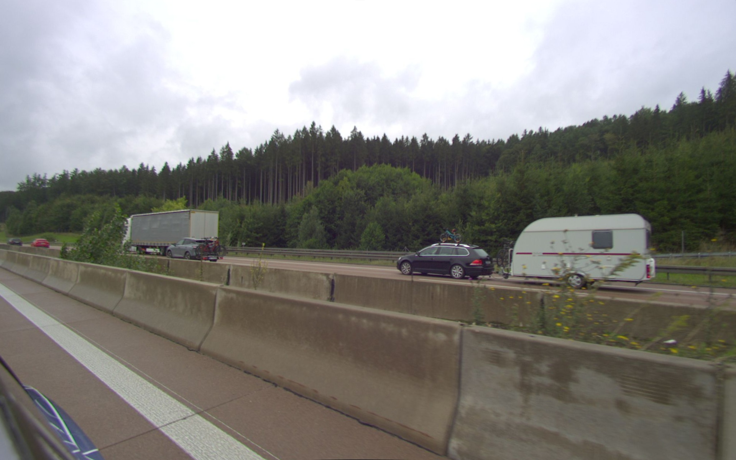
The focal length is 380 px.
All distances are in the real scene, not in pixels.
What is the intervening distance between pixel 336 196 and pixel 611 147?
125 feet

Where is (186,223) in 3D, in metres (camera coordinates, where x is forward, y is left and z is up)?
(32.03, 14.77, 0.41)

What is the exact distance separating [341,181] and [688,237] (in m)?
53.6

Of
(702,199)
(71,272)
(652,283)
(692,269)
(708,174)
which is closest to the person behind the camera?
(71,272)

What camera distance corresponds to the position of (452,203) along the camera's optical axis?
159ft

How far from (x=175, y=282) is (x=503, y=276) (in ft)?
37.1

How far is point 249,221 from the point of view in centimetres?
6431

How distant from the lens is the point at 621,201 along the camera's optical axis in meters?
31.1

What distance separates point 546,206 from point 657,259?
24.5 m

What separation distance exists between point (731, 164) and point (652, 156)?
17.0 ft

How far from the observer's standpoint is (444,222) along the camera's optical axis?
143ft

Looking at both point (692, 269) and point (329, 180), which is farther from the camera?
point (329, 180)

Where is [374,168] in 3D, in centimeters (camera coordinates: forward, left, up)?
(6686, -214, 1016)

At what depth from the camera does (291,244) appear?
6228 centimetres

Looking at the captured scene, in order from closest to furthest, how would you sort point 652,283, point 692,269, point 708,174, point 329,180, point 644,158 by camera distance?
point 692,269, point 652,283, point 708,174, point 644,158, point 329,180

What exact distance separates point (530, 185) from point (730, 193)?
1467 cm

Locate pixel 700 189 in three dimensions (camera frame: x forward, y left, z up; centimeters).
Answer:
(3109, -2745, 306)

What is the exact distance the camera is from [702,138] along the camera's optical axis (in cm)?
3232

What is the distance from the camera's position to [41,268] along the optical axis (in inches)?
498

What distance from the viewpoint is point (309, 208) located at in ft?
202

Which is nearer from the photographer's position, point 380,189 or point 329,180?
point 380,189

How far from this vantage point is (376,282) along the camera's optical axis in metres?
14.3

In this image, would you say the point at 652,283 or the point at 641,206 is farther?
the point at 641,206
